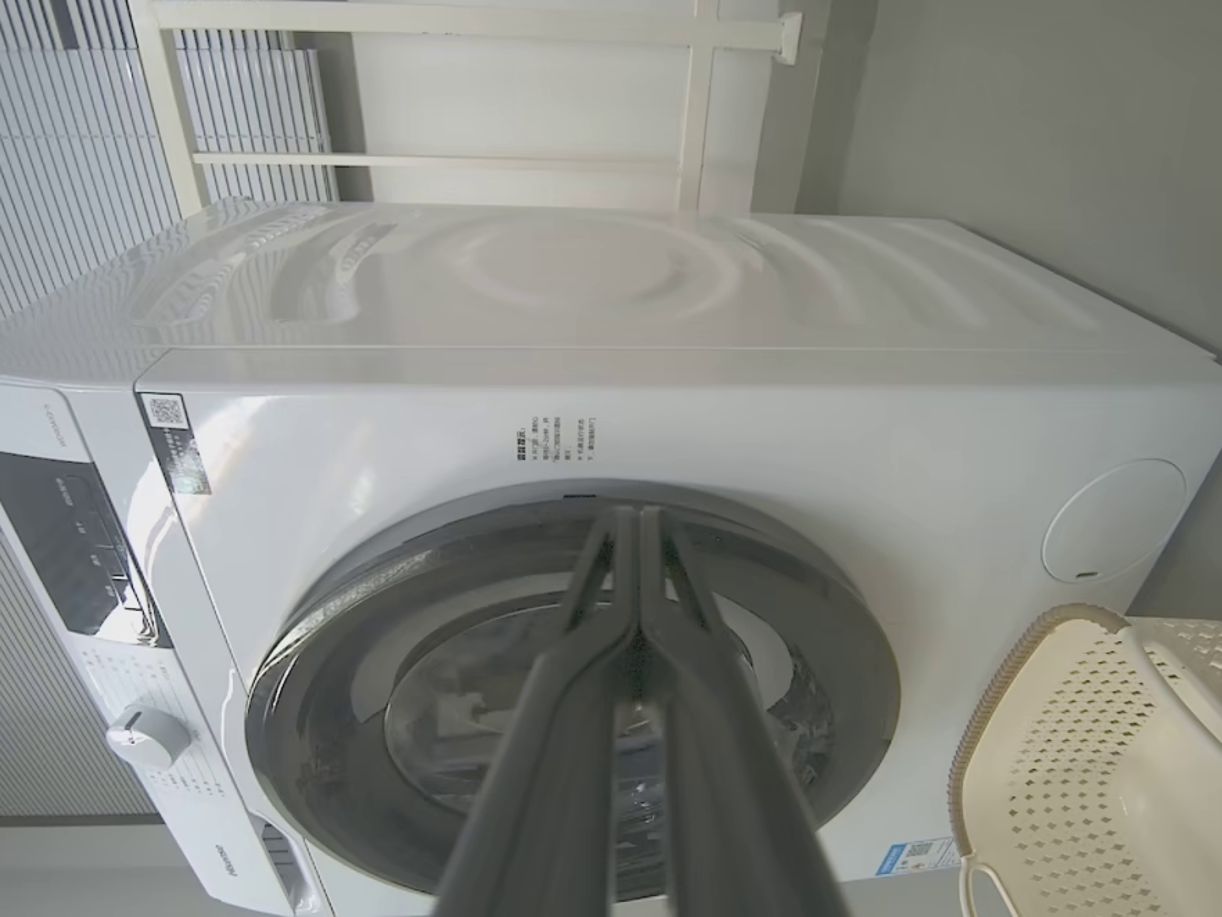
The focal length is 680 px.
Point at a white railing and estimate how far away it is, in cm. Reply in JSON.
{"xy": [697, 32], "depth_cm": 115.5}
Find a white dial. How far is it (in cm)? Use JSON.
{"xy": [150, 734], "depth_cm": 51.5}
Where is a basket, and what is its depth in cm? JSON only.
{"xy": [1178, 697], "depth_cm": 38.4}
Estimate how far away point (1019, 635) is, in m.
0.55
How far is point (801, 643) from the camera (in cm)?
46.9
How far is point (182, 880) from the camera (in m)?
2.00
